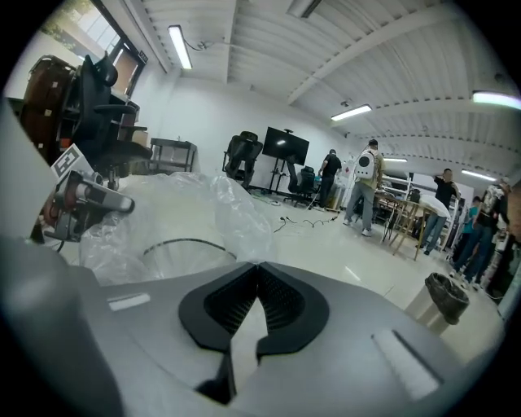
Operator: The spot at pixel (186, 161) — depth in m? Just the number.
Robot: 2.42
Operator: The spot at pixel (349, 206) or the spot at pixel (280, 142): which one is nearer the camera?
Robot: spot at pixel (349, 206)
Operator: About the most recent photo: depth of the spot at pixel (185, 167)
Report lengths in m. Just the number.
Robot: 2.47
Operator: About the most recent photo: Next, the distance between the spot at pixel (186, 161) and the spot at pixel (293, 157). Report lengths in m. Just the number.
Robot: 2.45
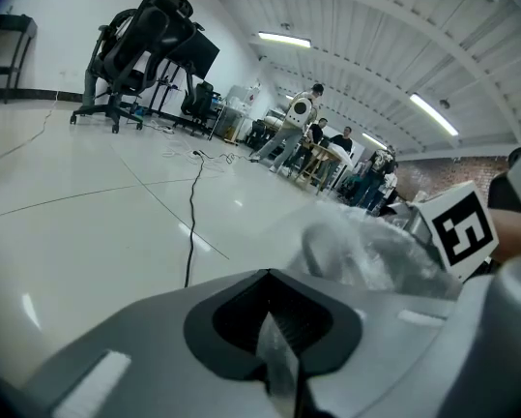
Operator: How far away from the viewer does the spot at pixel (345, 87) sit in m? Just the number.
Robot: 2.81
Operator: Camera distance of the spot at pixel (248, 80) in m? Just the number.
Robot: 3.43
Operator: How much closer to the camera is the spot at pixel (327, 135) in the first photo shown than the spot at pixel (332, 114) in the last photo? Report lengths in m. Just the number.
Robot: 0.95
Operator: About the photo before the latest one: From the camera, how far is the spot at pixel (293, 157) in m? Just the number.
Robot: 2.77
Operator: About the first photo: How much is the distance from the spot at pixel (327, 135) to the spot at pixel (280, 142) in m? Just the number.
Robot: 2.02
